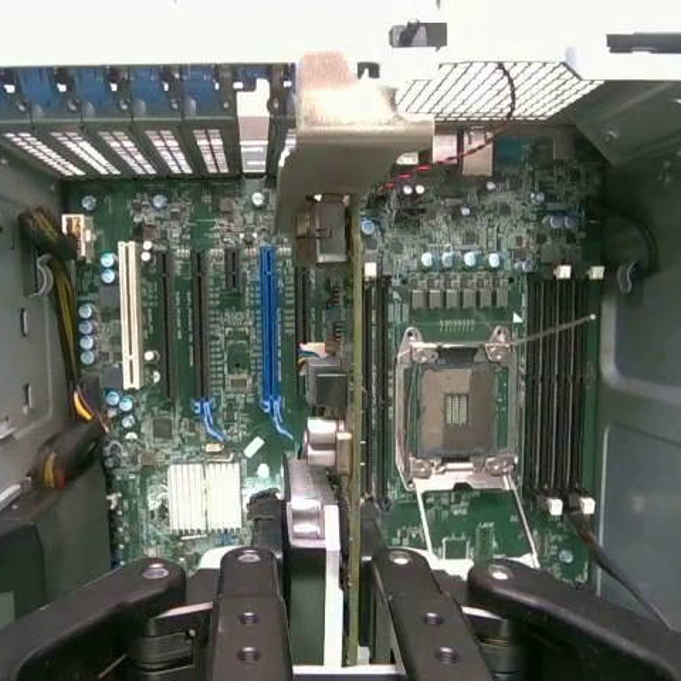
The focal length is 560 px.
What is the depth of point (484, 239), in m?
0.340
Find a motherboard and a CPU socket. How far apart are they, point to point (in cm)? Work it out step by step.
Motherboard: at (216, 341), depth ≈ 33.9 cm
CPU socket: at (456, 389), depth ≈ 34.5 cm
Gap across the image ≈ 15.0 cm
Depth gap = 34.5 - 33.9 = 0.6 cm
Straight-line distance = √(gap across the image² + depth gap²) = √(15.0² + 0.6²) = 15.0 cm
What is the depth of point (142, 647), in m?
0.095
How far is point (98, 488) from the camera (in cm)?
31.2
